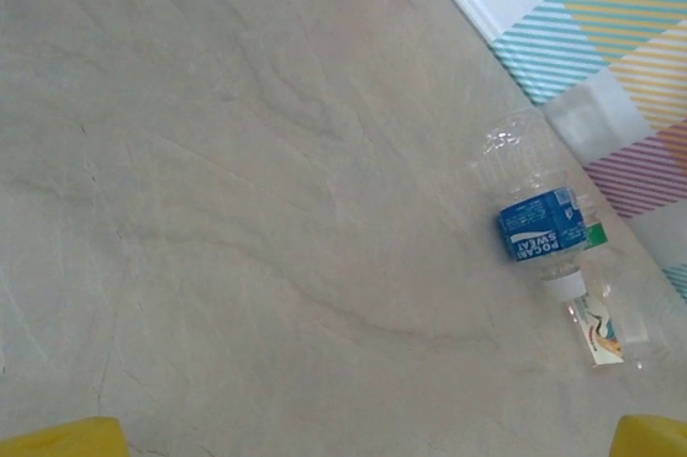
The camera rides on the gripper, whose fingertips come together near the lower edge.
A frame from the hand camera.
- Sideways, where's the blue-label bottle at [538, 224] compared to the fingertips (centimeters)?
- right 13.7 centimeters
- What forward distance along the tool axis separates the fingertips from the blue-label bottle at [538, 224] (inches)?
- around 11.3 inches
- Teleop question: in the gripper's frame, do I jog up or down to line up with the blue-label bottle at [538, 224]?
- down
